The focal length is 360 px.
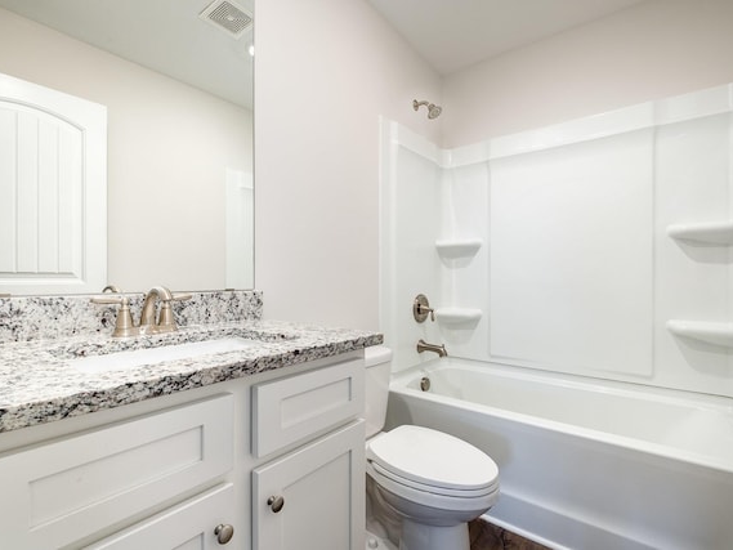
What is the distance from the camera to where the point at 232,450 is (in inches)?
26.2

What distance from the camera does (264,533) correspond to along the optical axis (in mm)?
721

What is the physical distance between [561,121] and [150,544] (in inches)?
100

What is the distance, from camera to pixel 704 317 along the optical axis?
1.77 metres

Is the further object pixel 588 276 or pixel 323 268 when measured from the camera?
pixel 588 276

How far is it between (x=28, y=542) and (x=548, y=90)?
8.95 feet

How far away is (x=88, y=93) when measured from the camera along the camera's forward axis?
0.97 metres

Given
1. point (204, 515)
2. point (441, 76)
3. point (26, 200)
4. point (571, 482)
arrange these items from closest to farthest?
point (204, 515) → point (26, 200) → point (571, 482) → point (441, 76)

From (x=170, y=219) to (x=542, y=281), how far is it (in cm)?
197

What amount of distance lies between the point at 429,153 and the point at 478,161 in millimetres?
332

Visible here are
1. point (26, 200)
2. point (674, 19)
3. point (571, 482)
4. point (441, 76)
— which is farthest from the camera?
point (441, 76)

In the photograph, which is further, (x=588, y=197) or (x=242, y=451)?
(x=588, y=197)

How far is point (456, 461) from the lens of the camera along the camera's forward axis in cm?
130

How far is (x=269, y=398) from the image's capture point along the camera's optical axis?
0.73 m

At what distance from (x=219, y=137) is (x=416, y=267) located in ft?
4.46

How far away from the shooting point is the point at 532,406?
84.1 inches

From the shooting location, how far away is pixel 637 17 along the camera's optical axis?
1946 mm

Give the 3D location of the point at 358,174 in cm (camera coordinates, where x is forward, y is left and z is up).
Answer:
(185, 4, 51)

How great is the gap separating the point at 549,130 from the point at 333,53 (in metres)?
1.32

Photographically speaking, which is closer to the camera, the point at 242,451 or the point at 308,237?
the point at 242,451

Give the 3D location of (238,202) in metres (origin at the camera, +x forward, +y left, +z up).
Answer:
(1.31, 0.46, 0.26)

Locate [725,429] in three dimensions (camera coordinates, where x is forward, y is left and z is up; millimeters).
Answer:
(1583, -1515, -652)

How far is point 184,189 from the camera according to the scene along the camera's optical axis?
3.88 feet
